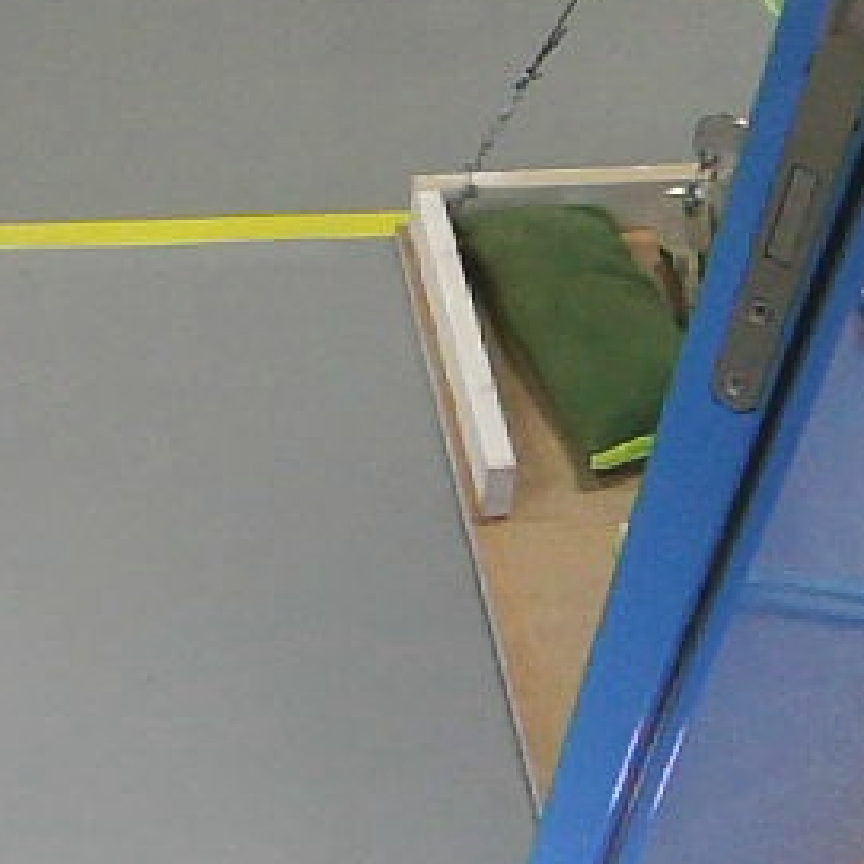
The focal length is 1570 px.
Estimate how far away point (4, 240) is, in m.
2.10
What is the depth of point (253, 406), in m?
1.92
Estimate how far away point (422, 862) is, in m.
1.49
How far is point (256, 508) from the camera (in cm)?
178.9
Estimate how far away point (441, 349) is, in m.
1.90
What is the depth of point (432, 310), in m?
1.95
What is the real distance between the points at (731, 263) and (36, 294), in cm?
160.5
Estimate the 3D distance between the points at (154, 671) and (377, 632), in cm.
24.2
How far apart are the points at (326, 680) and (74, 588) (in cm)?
30.0
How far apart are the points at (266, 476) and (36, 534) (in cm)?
27.6
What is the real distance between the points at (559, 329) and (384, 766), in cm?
62.8
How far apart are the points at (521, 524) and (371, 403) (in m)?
0.28
